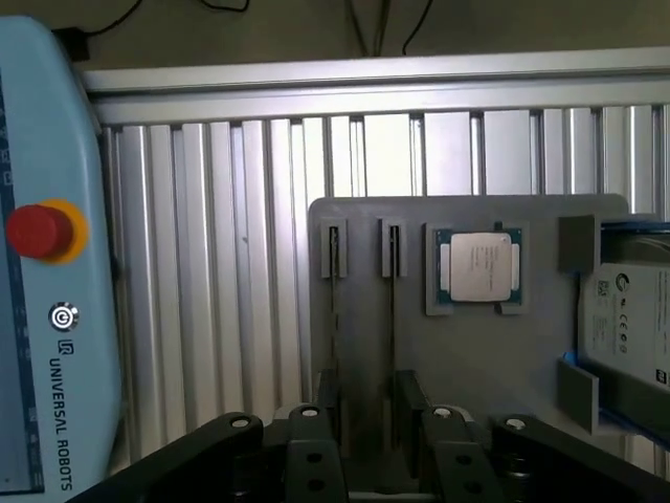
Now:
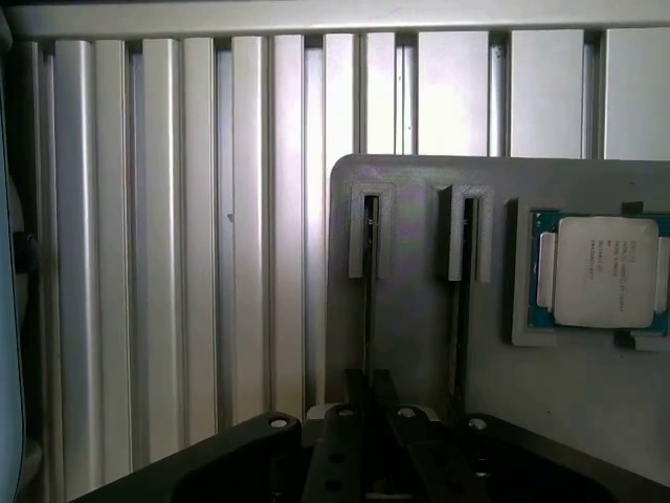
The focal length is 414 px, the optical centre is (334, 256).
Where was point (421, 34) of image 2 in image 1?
[366, 116]
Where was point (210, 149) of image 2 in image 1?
[230, 194]
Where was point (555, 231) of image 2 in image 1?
[449, 242]
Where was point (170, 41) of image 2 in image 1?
[200, 124]
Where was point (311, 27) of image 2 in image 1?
[293, 114]
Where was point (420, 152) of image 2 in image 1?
[368, 191]
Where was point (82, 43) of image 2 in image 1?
[140, 127]
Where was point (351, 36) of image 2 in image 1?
[320, 118]
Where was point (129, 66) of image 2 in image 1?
[172, 139]
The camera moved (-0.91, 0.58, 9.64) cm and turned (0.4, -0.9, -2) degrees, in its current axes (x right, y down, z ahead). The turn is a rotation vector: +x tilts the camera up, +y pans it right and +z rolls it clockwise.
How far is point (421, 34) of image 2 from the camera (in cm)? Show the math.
In image 1: (366, 116)
Lens distortion: small
Corrected for the turn = (366, 116) rotated by (-0.4, 0.9, 2) degrees = (377, 120)
Shift in y = 120 − 34 = 86 px
Pixels from centre = 120 − 256 = -136 px
Depth = (focal length × move down − pixels from centre × move ahead) / shift = (414 × 0.58 − (-136) × 9.64) / 86 = (240.12 − (-1311.04)) / 86 = 1551.16 / 86 = 18.0 cm
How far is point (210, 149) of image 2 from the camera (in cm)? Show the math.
In image 1: (230, 194)
Lens distortion: small
Corrected for the turn = (230, 194) rotated by (-0.4, 0.9, 2) degrees = (239, 194)
Shift in y = 194 − 149 = 45 px
Pixels from centre = 194 − 256 = -62 px
Depth = (focal length × move down − pixels from centre × move ahead) / shift = (414 × 0.58 − (-62) × 9.64) / 45 = (240.12 − (-597.68)) / 45 = 837.8 / 45 = 18.6 cm
